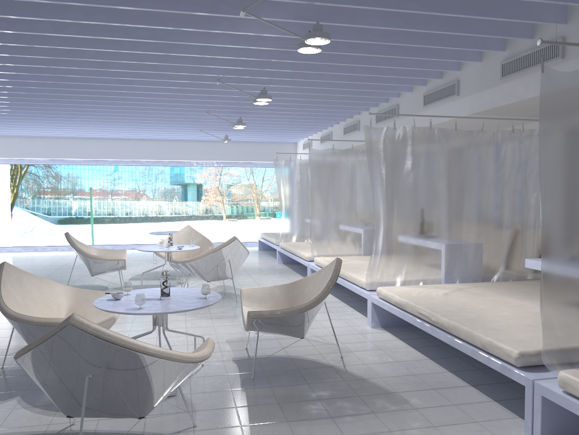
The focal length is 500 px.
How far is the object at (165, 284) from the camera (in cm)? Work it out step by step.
Edge pixels: (164, 270), (165, 297)
Real span ≈ 18.0 cm
Span in pixels = sqrt((165 - 164)^2 + (297 - 270)^2) = 27 px
Distance = focal length * real span / span in pixels = 500 * 18.0 / 27 = 333.3 cm
